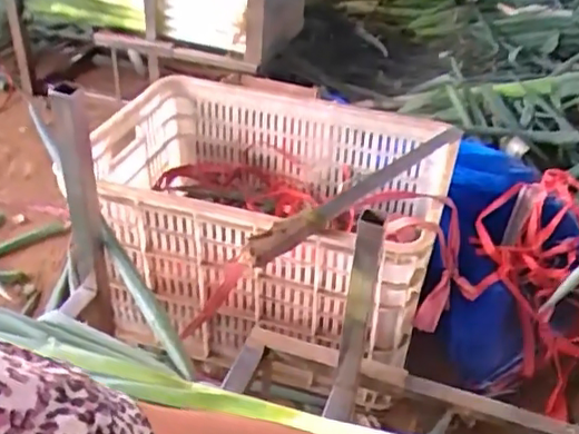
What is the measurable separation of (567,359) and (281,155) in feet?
1.91

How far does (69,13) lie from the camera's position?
1.55 meters

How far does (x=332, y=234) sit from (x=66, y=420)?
1.975ft

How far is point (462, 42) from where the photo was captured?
1759mm

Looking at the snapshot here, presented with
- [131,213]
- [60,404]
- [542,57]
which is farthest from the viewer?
[542,57]

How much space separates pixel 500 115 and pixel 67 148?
37.79 inches

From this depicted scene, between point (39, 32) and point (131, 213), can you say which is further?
point (39, 32)

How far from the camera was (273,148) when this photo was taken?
3.846 ft

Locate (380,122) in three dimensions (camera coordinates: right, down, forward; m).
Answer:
(0.144, -0.149, 1.046)

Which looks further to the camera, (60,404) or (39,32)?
(39,32)

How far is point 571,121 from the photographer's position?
1.51 meters

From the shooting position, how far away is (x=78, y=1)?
156.8cm

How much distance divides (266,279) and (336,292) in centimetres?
10.1

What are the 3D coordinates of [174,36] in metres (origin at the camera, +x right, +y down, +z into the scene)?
(-0.267, -0.419, 1.542)

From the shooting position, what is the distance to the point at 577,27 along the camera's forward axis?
1811mm

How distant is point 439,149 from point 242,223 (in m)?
0.33

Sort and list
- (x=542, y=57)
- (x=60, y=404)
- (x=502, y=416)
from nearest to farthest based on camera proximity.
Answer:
(x=60, y=404) < (x=502, y=416) < (x=542, y=57)

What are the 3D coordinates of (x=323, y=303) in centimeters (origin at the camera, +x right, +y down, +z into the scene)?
(4.6, 11.6, 89.0)

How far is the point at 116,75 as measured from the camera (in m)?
1.75

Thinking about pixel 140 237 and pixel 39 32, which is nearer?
pixel 140 237

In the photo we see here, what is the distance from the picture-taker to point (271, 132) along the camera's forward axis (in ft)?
3.80

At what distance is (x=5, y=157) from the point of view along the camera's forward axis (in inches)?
58.61

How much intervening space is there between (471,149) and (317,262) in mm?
486
